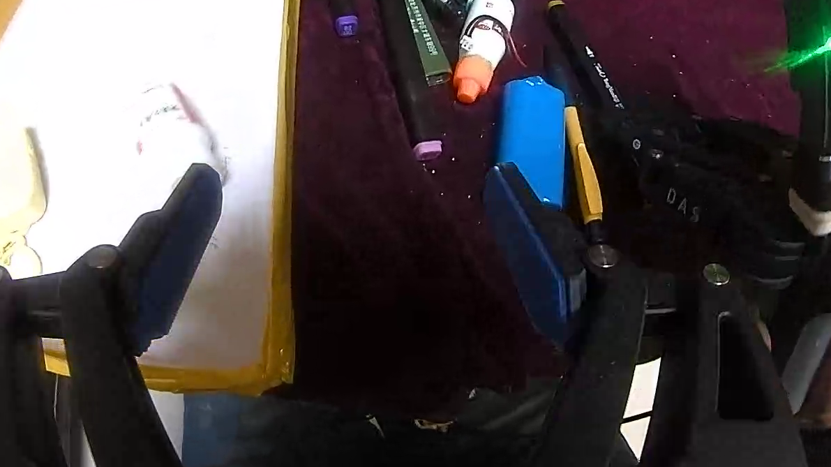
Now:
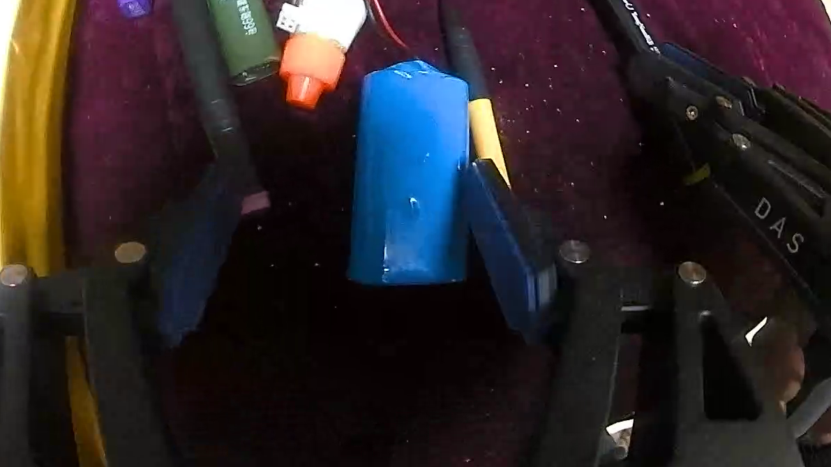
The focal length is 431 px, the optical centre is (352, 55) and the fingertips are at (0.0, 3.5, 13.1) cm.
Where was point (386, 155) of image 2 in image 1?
[521, 126]
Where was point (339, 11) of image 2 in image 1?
[493, 44]
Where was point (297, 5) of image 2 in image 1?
[470, 37]
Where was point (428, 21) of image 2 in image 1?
[538, 61]
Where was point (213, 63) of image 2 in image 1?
[412, 67]
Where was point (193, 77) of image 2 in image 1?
[399, 74]
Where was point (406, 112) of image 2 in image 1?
[533, 103]
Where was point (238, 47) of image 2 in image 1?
[426, 61]
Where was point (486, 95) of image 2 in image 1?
[574, 105]
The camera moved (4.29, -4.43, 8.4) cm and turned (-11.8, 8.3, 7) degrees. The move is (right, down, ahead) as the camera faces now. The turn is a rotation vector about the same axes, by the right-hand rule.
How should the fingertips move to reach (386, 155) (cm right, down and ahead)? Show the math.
Same point in image 1: (521, 126)
Lens distortion: small
With the camera's turn undone = (521, 126) rotated by (11.8, -8.3, -7) degrees = (453, 19)
Disparity in y = 19 - 155 = -136 px
Pixels from centre = 19 - 55 = -36 px
Depth = (focal length * move down - pixels from centre * move ahead) / disparity = (431 * (-4.43) - (-36) * 8.4) / (-136) = (-1909.33 - (-302.4)) / (-136) = -1606.93 / (-136) = 11.8 cm
Right of the camera = (x - centre x) * depth / focal length = (386 - 352) * 11.8 / 431 = 0.9 cm
Down from the camera = (y - centre y) * depth / focal length = (155 - 55) * 11.8 / 431 = 2.7 cm
Offset = (right, down, depth) - fingertips = (0.9, 2.7, 11.8) - (0.0, 3.5, 13.1) = (0.9, -0.8, -1.3) cm
Would the fingertips close on that exact spot? yes
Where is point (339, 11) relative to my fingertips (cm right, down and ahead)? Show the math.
Same point in image 1: (493, 44)
Lens distortion: too large to triangulate
Depth ≈ 14.1 cm
Right of the camera = (x - centre x) * depth / focal length = (339 - 352) * 14.1 / 431 = -0.4 cm
Down from the camera = (y - centre y) * depth / focal length = (11 - 55) * 14.1 / 431 = -1.4 cm
Offset = (right, down, depth) - fingertips = (-0.4, -1.4, 14.1) - (0.0, 3.5, 13.1) = (-0.4, -4.9, 1.0) cm
Would the fingertips close on that exact spot? no
